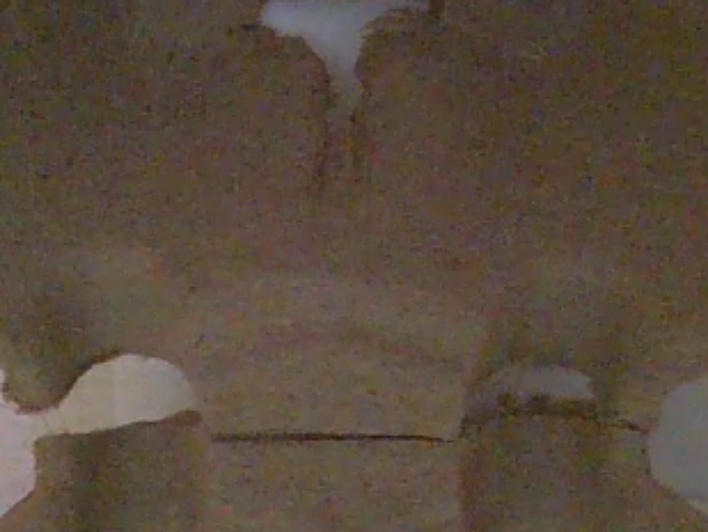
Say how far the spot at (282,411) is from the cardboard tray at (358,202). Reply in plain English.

The distance separating the spot at (282,411) and the cardboard tray at (358,202) is roughly 2.5 centimetres.

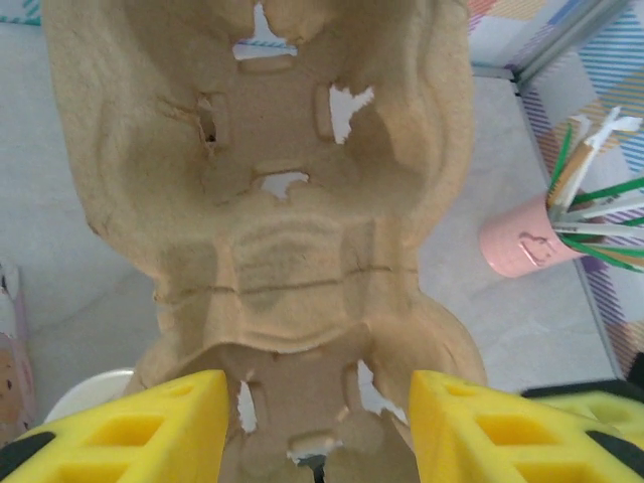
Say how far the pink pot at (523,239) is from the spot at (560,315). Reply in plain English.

The distance separating the pink pot at (523,239) and the spot at (560,315) is roughly 16.1 centimetres.

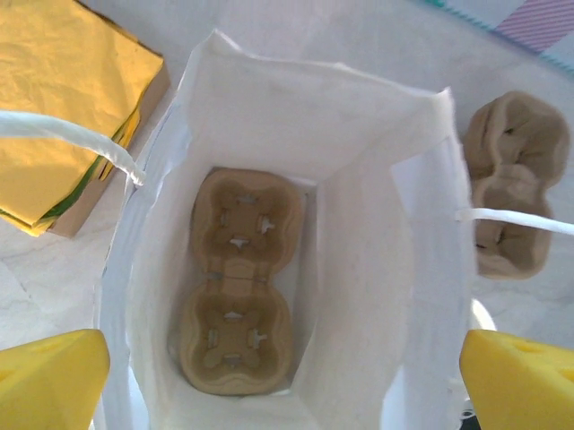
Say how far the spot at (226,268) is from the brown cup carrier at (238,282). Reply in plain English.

The distance separating the spot at (226,268) and the brown cup carrier at (238,282) is roughly 1.9 centimetres.

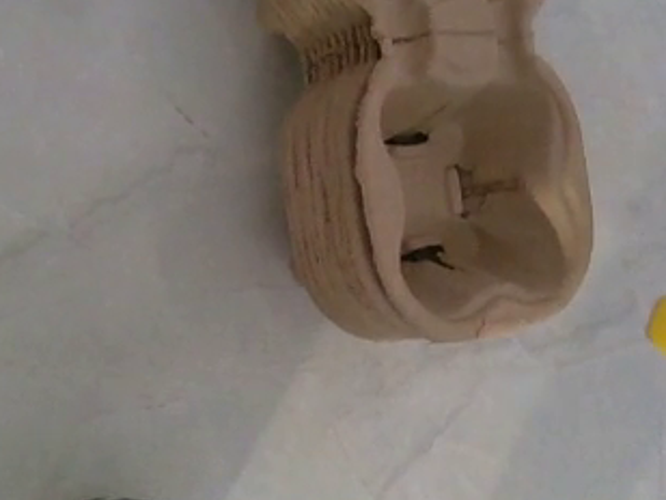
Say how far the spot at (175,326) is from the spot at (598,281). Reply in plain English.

The distance separating the spot at (175,326) and the spot at (598,281) is roughly 24.7 centimetres.

